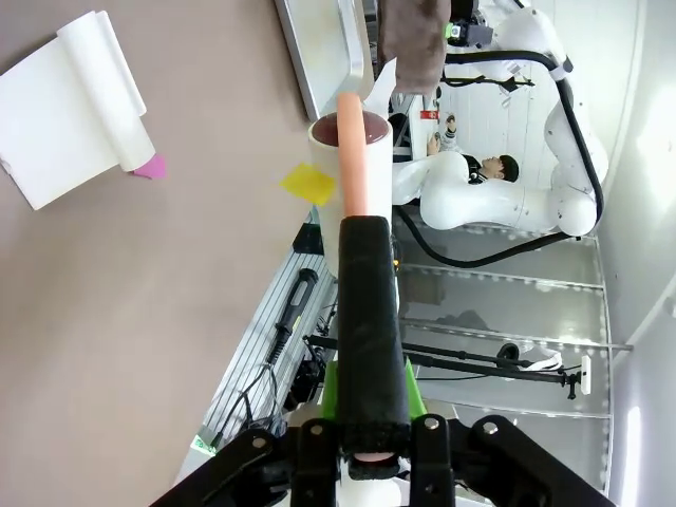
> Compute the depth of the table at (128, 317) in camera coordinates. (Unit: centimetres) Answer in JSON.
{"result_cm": 32.7}
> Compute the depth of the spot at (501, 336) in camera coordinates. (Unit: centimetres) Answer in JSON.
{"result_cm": 308.8}
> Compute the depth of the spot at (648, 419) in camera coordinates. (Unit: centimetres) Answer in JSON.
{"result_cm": 188.9}
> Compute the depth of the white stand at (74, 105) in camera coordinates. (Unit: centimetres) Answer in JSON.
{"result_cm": 18.7}
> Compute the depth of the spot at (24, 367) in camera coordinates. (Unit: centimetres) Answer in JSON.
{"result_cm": 21.9}
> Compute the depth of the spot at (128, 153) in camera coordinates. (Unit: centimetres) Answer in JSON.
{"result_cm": 21.1}
